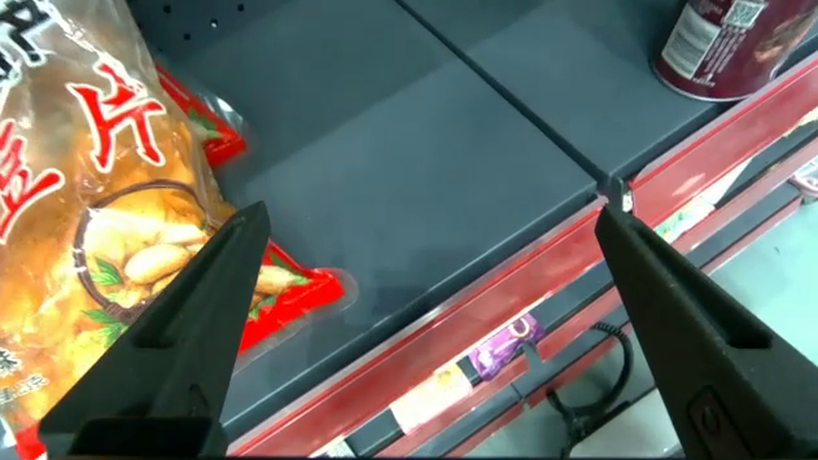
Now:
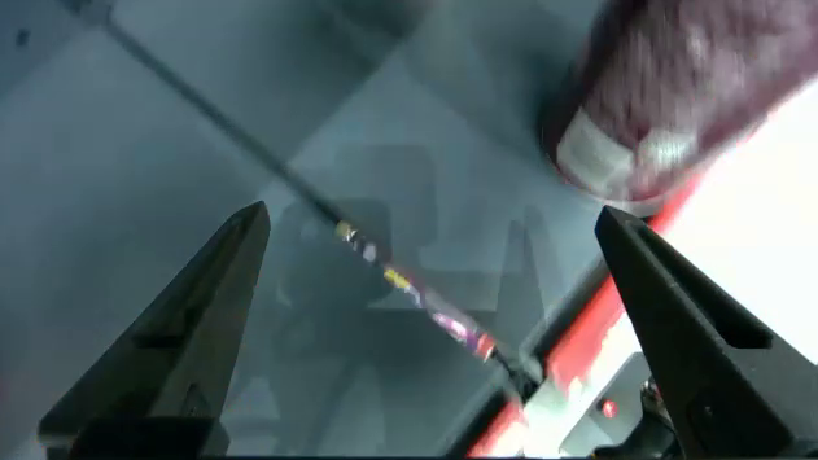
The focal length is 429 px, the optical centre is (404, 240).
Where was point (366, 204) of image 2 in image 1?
[523, 75]
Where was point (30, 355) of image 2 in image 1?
[284, 123]
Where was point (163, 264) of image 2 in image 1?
[378, 89]
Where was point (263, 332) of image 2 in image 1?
[437, 133]
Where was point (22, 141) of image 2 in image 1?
[304, 16]
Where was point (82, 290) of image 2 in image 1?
[323, 95]
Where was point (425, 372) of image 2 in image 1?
[547, 171]
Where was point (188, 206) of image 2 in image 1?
[401, 61]
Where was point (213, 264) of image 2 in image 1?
on the gripper
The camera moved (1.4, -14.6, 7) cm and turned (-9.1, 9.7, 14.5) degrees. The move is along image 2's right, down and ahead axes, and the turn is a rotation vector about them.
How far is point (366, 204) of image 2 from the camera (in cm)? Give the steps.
Same point in image 1: (523, 75)
Lens distortion: small
With the camera's turn undone = (523, 75) rotated by (9.1, -9.7, -14.5) degrees = (399, -21)
Shift in y = -21 - 204 = -225 px
Pixels from centre = -21 - 240 = -261 px
Depth = (focal length · move down - pixels from centre · move ahead) / shift = (429 · (-14.6) - (-261) · 7) / (-225) = (-6263.4 - (-1827)) / (-225) = -4436.4 / (-225) = 19.7 cm
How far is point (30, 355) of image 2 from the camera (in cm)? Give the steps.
Same point in image 1: (284, 123)
Lens distortion: small
With the camera's turn undone = (284, 123) rotated by (9.1, -9.7, -14.5) degrees = (153, 84)
Shift in y = 84 - 355 = -271 px
Pixels from centre = 84 - 240 = -156 px
Depth = (focal length · move down - pixels from centre · move ahead) / shift = (429 · (-14.6) - (-156) · 7) / (-271) = (-6263.4 - (-1092)) / (-271) = -5171.4 / (-271) = 19.1 cm
